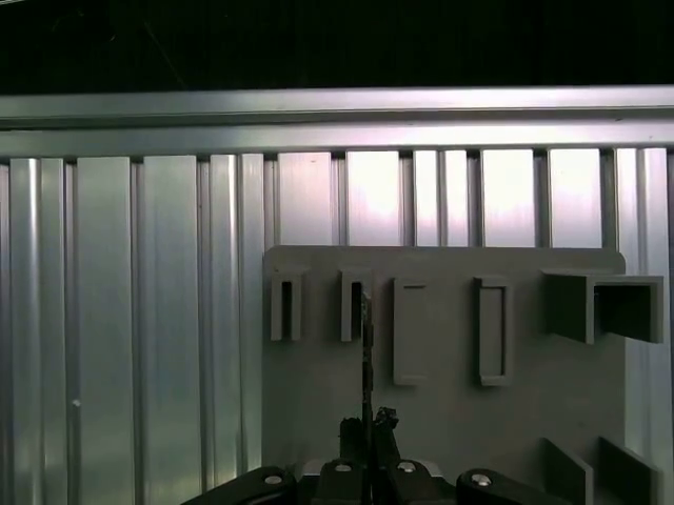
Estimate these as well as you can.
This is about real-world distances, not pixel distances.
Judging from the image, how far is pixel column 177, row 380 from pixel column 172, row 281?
about 5.8 cm
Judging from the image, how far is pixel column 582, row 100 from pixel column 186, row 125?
about 23.2 cm
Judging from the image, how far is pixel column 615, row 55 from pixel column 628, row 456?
about 113.3 cm
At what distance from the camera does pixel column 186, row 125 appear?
about 24.3 cm
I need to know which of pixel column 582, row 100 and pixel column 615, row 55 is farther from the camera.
pixel column 615, row 55
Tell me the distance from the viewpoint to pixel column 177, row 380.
about 24.1 cm
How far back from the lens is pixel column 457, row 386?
about 23.4 cm
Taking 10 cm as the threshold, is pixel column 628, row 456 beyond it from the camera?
yes
